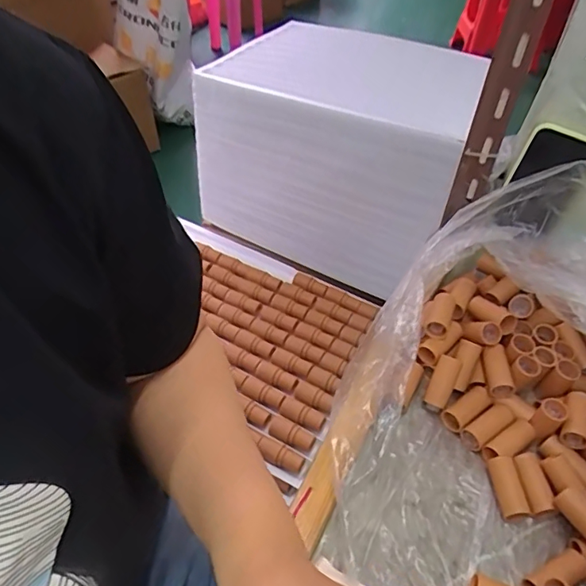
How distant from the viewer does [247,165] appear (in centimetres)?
86.7

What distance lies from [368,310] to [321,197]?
0.198 metres

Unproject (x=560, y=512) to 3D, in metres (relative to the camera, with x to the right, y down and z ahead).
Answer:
(0.202, 0.166, 0.388)

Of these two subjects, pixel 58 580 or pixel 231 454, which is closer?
pixel 58 580

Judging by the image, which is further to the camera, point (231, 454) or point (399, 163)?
point (399, 163)

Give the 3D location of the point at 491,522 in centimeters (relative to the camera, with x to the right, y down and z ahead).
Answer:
(15.4, 17.8, 39.9)

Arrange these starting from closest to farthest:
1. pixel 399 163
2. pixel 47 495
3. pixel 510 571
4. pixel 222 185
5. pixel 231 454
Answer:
pixel 47 495 < pixel 231 454 < pixel 510 571 < pixel 399 163 < pixel 222 185

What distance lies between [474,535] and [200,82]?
2.419ft

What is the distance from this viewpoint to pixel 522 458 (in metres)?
0.416

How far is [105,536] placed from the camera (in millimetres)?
268

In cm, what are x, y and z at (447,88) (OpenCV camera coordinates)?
(25.4, -33.7, 84.7)

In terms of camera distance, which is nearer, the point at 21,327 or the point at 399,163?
the point at 21,327

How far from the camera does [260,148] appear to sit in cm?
82.8

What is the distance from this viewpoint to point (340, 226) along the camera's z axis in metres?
0.845

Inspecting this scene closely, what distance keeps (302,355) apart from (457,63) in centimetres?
54.4

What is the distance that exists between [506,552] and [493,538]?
1.2 centimetres

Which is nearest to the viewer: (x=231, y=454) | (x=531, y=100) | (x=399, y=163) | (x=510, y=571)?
(x=231, y=454)

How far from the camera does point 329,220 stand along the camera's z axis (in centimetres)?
85.2

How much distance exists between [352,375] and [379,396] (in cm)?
2.7

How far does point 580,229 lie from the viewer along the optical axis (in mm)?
469

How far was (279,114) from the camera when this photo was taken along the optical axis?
779 mm

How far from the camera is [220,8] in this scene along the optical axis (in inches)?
97.80

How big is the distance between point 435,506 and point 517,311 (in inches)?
7.58
